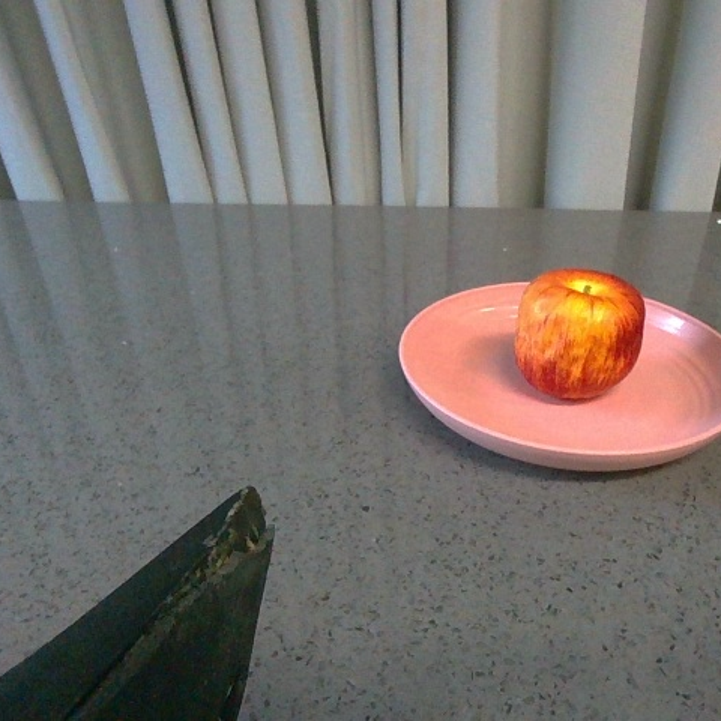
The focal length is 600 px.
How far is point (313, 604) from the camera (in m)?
0.22
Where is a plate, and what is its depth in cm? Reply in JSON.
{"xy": [678, 413], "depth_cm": 32.4}
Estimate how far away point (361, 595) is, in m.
0.22
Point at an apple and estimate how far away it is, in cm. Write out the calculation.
Location: (580, 332)
Edges: (570, 400), (587, 270)
Apparent size = √((587 − 570)² + (400 − 270)²) = 131 px
Real size ≈ 7.0 cm
Depth = focal length × real size ÷ apparent size = 600 × 7.0 ÷ 131 = 32.1 cm
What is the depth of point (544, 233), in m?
0.64
